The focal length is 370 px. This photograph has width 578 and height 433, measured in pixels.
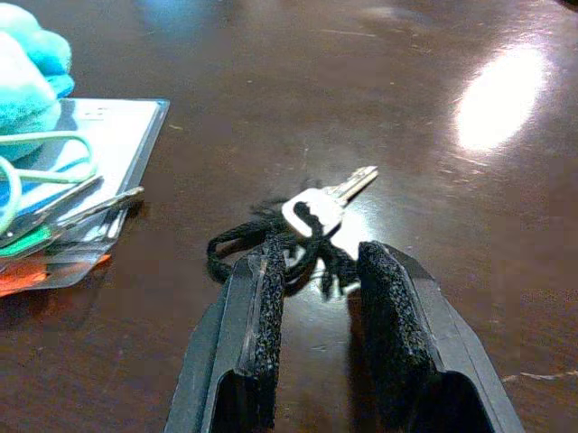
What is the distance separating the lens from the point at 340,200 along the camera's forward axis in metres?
0.156

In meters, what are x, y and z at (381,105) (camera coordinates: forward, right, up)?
(0.198, 0.050, 0.058)

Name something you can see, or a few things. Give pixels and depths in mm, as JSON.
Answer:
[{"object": "key", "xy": [327, 206], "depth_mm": 152}]

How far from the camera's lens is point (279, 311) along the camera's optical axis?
0.086m

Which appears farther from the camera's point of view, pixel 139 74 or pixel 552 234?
pixel 139 74

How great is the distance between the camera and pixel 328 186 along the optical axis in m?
0.165

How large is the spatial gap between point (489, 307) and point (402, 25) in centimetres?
19.8

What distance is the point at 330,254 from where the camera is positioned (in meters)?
0.139

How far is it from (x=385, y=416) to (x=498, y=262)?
8.9 cm

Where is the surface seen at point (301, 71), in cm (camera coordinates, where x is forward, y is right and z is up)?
(21.7, 0.7, 8.4)

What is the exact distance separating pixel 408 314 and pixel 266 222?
83 mm

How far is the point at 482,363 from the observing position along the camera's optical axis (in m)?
0.066

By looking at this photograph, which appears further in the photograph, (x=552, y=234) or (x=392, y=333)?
(x=552, y=234)

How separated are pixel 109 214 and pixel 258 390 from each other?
11.9cm

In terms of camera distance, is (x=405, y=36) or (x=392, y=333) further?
(x=405, y=36)

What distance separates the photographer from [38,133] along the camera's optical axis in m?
0.153

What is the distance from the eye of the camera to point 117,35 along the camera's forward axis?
24.0 cm

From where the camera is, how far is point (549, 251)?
0.466 ft
